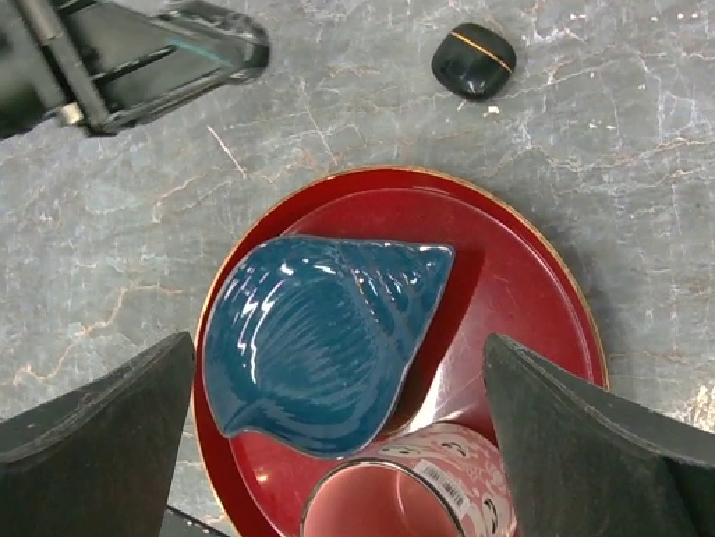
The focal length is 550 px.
[request] Is the distance from the camera to pixel 154,318 greater than the distance to pixel 339,232? (yes/no)
[reply] yes
[request] Distance of pixel 52,124 from camera < 1 m? (yes/no)
[reply] yes
[request] From the camera, how far is pixel 154,495? Answer in a sentence.
[reply] I'd say 0.115 m.
[request] Depth check: is pixel 657,285 in front of pixel 173,498 from the camera's point of view? (yes/no)
[reply] yes
